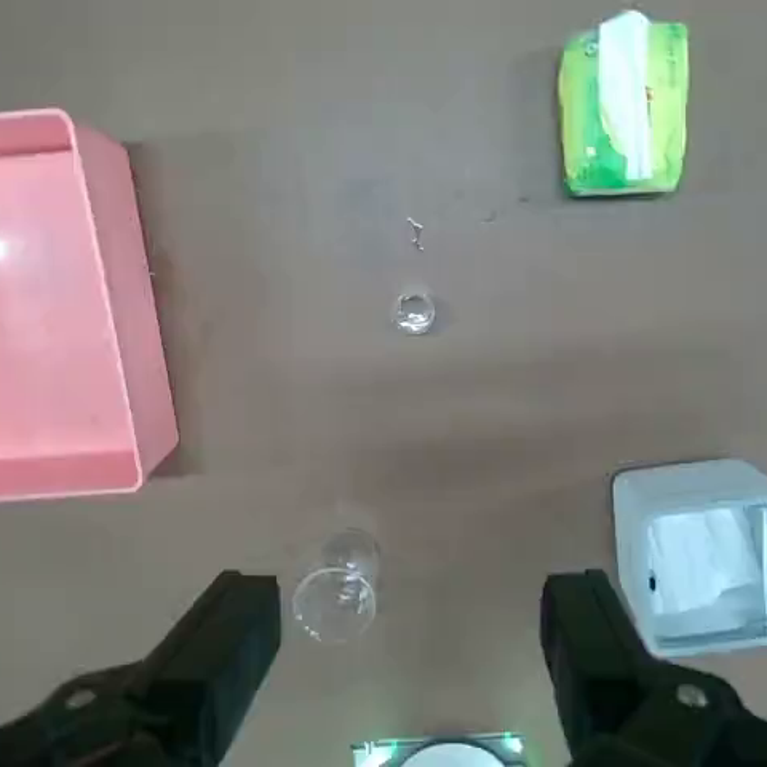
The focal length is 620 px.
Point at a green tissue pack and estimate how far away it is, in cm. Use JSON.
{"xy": [622, 107], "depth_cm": 51.6}
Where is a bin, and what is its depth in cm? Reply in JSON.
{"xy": [702, 561], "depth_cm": 62.0}
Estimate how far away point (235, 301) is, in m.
0.61
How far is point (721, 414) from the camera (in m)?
0.64
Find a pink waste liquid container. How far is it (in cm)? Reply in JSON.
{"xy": [133, 306], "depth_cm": 55.7}
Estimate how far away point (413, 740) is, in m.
0.73
